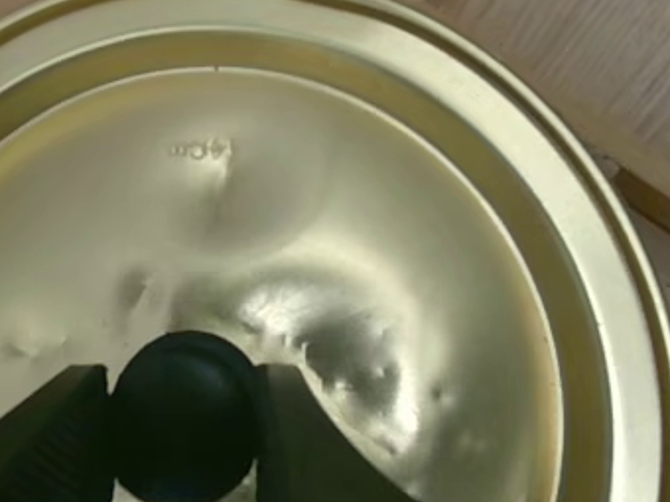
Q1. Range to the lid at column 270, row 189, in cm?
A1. 15.2 cm.

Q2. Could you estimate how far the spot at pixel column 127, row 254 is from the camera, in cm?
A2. 15.1 cm.

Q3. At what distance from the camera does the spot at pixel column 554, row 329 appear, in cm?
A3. 15.2 cm.

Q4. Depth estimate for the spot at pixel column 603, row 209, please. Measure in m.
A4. 0.147 m.

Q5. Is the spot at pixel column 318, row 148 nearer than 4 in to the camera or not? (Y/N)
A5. N.

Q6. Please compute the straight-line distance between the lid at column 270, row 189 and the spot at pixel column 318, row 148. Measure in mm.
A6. 12 mm.

